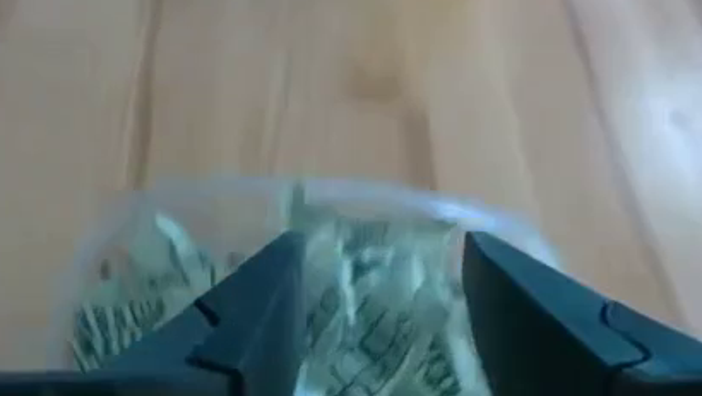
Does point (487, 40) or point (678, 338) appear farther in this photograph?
point (487, 40)

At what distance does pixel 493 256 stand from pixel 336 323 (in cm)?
6.3

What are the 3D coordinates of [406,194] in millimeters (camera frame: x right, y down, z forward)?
(22, -2, 225)

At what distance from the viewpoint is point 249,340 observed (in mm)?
66

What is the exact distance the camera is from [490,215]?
22.7cm

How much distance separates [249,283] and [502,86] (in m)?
0.211

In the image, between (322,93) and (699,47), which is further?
(699,47)

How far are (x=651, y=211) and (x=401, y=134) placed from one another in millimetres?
118

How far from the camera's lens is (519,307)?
0.085 m

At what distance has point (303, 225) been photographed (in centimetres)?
15.8

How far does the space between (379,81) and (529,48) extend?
0.283 ft

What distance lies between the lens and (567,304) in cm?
7.8

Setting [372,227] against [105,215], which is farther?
[105,215]

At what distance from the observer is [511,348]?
3.50 inches

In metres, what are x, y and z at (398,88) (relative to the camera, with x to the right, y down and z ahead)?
(0.021, -0.049, 0.248)

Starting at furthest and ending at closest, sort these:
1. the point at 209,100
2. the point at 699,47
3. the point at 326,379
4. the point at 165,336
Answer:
1. the point at 699,47
2. the point at 209,100
3. the point at 326,379
4. the point at 165,336

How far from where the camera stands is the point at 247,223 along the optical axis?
6.16 inches

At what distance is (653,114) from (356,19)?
0.507 feet

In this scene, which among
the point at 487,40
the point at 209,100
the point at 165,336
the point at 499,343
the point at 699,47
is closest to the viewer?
the point at 165,336

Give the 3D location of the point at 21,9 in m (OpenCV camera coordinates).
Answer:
(-0.135, -0.077, 0.222)

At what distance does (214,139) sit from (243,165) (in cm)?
1.6

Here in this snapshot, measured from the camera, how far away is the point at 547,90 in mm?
268

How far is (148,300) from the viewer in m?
0.140
